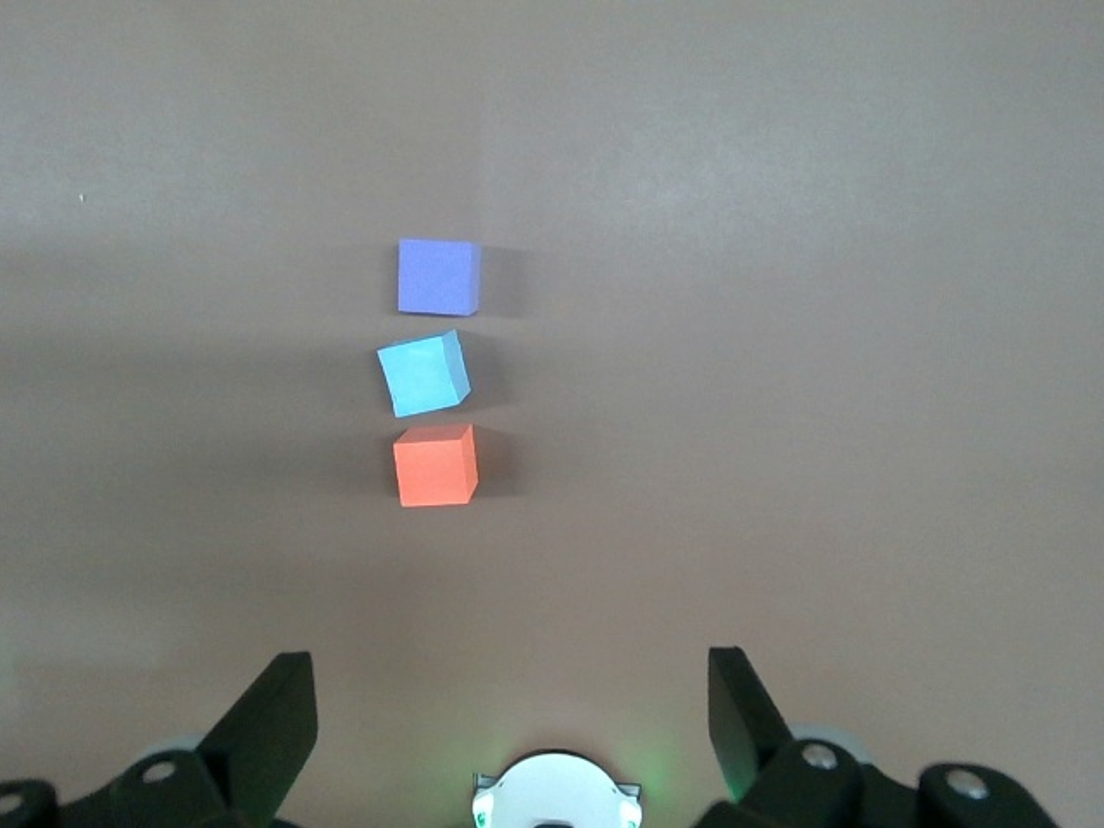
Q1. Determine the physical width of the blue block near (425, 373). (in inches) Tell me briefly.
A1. Approximately 2.8 inches.

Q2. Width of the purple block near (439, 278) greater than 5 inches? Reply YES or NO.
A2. NO

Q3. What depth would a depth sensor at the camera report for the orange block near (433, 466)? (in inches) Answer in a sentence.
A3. The camera is 23.5 inches from the orange block near (433, 466).

